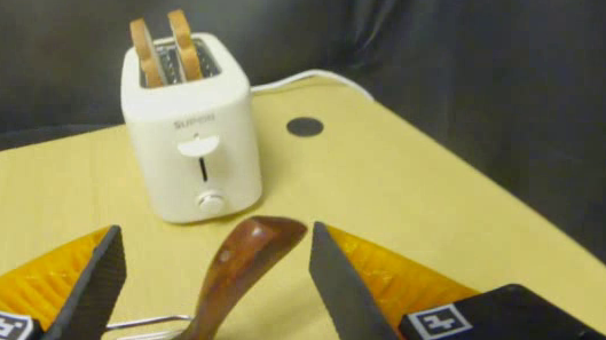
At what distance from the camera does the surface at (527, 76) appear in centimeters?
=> 58.2 cm
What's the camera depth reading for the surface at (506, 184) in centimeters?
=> 69.5 cm
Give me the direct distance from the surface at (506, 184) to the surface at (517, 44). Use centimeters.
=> 31.5 cm
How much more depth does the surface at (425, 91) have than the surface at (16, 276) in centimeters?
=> 66.3 cm
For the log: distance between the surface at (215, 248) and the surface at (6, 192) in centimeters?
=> 32.2 cm
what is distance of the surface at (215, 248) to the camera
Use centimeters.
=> 37.5 cm
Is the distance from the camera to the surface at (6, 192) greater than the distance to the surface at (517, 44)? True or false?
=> false
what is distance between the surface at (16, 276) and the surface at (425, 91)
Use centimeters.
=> 78.6 cm
